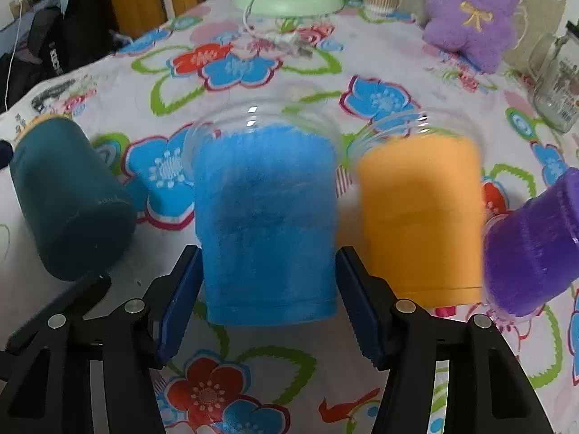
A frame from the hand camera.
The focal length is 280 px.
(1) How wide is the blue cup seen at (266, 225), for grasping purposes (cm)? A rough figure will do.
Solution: I'd estimate 5 cm.
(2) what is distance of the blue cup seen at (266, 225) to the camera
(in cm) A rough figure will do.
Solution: It's about 9 cm away.
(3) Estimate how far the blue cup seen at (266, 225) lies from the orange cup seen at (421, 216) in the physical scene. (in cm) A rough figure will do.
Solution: approx 6 cm
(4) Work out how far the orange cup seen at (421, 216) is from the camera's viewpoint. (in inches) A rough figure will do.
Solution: It's about 4 in away.
